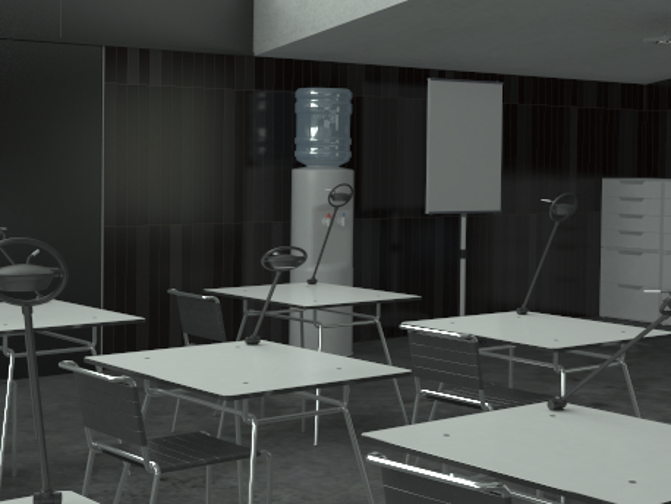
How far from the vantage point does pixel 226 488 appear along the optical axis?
17.5 feet

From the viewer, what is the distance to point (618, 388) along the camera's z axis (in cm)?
746

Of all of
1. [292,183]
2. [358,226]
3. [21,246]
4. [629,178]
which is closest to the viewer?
[21,246]

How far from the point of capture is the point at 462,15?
7.85 m

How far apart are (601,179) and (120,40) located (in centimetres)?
451

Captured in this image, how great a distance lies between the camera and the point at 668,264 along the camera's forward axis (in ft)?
33.4

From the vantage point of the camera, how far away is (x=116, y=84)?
317 inches

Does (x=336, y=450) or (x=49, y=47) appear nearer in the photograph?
(x=336, y=450)

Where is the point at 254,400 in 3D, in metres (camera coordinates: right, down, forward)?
(-0.43, 0.80, 7.17)

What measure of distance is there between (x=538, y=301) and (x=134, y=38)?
4065 mm

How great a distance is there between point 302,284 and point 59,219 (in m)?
1.82

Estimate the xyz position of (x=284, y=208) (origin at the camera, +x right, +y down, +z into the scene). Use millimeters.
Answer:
(-336, -295, 8864)

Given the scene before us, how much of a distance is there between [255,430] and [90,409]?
21.2 inches

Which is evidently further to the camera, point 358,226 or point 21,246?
point 358,226

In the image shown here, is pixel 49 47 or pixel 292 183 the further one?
pixel 292 183

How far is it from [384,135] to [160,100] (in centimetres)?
181

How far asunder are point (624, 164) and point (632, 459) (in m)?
8.25

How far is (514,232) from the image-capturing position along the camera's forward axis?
33.5ft

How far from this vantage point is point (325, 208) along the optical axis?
8.53 meters

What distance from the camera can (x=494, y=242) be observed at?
10.1 metres

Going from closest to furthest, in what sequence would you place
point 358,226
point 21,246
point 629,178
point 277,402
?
point 277,402 < point 21,246 < point 358,226 < point 629,178

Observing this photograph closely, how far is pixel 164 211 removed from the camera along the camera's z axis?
27.3 ft

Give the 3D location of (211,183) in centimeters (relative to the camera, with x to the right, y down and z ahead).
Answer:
(-79, -44, 851)
